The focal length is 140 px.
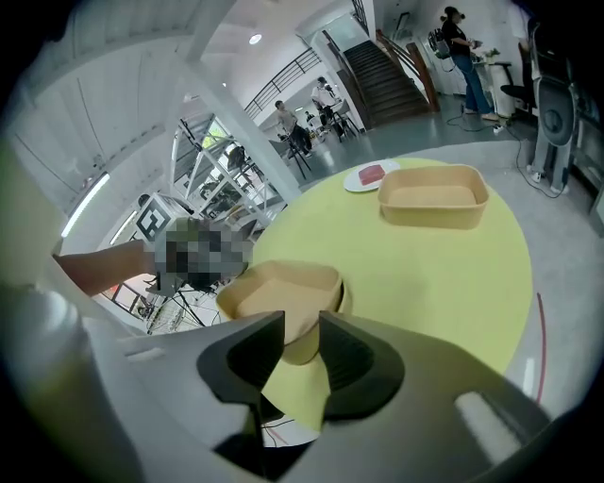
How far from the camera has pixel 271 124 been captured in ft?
19.94

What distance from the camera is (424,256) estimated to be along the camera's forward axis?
0.501 ft

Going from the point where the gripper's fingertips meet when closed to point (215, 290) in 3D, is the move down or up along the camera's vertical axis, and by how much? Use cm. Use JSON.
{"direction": "down", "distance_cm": 70.8}

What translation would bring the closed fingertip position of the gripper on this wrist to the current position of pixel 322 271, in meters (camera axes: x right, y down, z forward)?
(0.031, -0.017, 0.066)

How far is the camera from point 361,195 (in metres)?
0.30

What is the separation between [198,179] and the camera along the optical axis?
205.8 centimetres

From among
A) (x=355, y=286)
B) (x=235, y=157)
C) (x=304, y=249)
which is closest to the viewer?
(x=355, y=286)

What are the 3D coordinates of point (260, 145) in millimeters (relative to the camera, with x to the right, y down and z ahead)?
(-526, -1175, 1512)

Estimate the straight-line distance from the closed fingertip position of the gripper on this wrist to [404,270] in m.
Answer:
0.15

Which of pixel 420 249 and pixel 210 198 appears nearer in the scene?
pixel 420 249

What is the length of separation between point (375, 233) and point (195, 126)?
2333 mm

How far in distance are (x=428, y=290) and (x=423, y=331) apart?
4.7cm

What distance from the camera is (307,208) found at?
1.363 feet

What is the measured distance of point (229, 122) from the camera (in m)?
1.27

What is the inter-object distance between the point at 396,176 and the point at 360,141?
7.843 ft

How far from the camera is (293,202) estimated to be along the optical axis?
50.5 centimetres

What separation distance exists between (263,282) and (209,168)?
8.968 feet

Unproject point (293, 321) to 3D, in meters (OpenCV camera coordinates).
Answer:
(-0.012, 0.104, 0.172)

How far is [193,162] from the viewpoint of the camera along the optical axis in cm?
218.1

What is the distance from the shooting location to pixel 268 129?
6223mm

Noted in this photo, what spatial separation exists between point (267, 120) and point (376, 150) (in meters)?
6.83

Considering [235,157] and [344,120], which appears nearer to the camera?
[235,157]

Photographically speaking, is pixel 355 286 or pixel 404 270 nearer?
pixel 404 270

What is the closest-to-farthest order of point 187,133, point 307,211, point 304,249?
1. point 304,249
2. point 307,211
3. point 187,133

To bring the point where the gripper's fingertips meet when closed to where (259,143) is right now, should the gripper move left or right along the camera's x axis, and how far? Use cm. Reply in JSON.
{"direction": "left", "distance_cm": 52.9}

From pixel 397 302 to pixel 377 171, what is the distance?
0.976 ft

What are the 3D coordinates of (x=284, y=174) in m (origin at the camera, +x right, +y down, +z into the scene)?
(-0.249, -0.899, 1.805)
